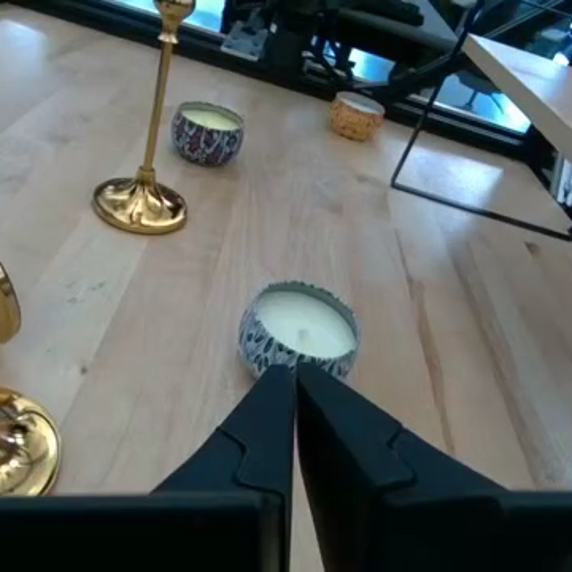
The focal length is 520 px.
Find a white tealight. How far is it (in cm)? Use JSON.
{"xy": [305, 324], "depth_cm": 26.9}
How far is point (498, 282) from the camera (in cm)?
42.0
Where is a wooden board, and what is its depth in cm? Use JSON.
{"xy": [520, 366], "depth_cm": 34.1}
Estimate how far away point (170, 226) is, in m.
0.352
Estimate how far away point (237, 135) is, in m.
0.439
